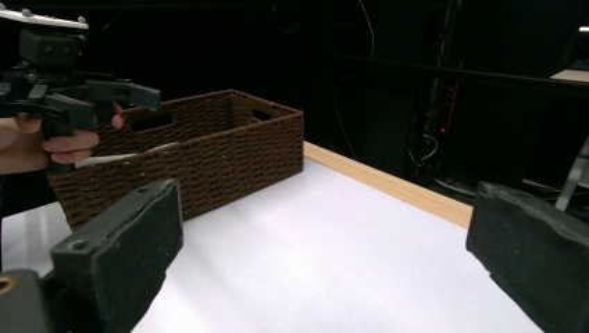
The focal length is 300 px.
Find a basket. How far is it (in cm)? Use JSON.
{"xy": [234, 133], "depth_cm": 46.5}
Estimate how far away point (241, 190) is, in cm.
50.3
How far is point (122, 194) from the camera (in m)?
0.386
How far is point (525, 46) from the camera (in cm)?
114.4
